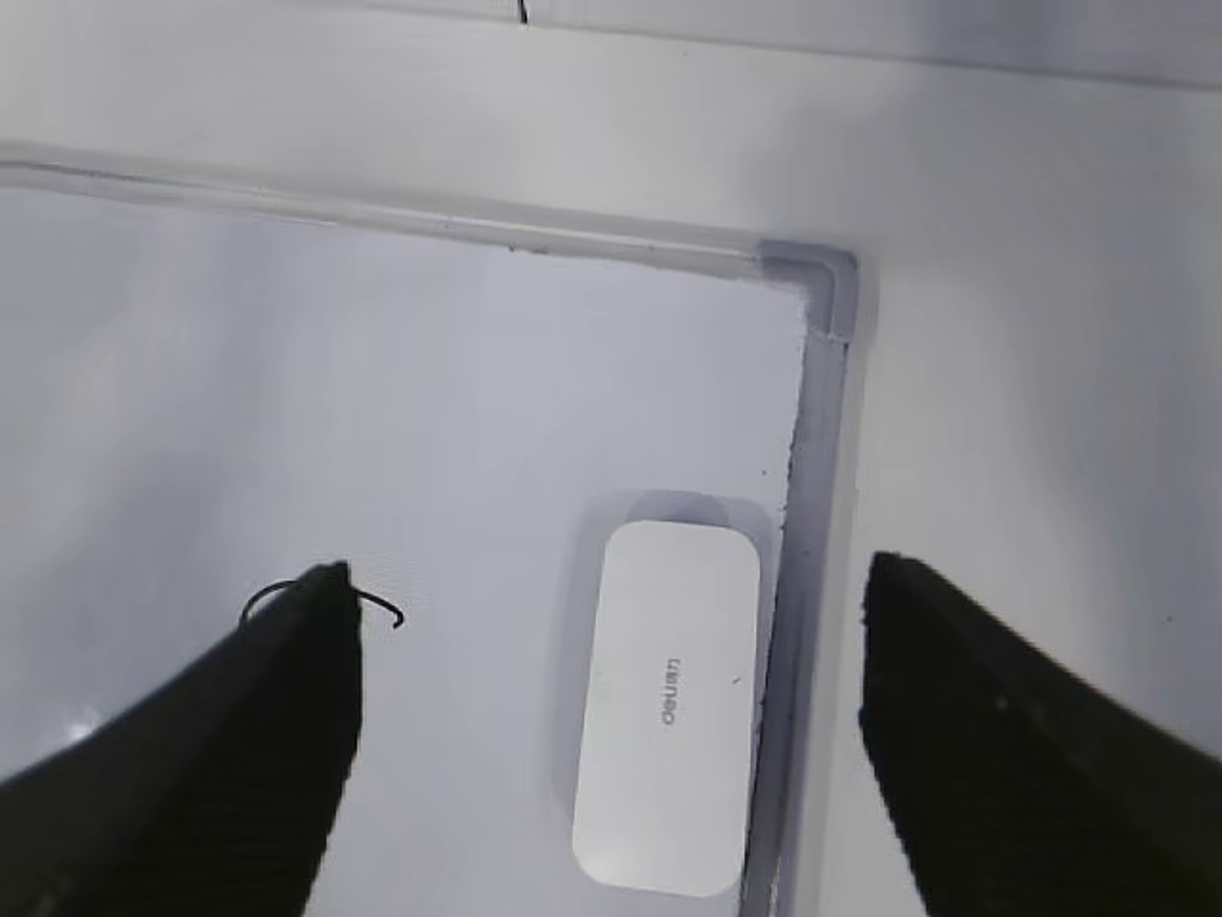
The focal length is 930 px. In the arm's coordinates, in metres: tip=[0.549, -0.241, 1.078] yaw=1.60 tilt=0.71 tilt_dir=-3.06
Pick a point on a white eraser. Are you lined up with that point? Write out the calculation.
White eraser: pixel (663, 772)
Going straight down, the gripper lands at: (625, 670)
Offset right in the picture: about 0.013 m
Offset up in the picture: about -0.036 m
Picture right, in the arm's axes = (cos(yaw), sin(yaw)) = (cos(1.60), sin(1.60)) = (-0.029, 1.000)
Picture up, in the arm's axes = (-sin(yaw), cos(yaw)) = (-1.000, -0.029)
Move = offset right * picture right + offset up * picture up = 0.013 * (-0.029, 1.000) + (-0.036) * (-1.000, -0.029) = (0.036, 0.014) m
New position = tip + move = (0.549, -0.241) + (0.036, 0.014) = (0.585, -0.227) m
Distance to move = sqrt(0.036^2 + 0.014^2) = 0.039 m
Lined up (within 0.02 m)? 0.039 >= 0.02, so no
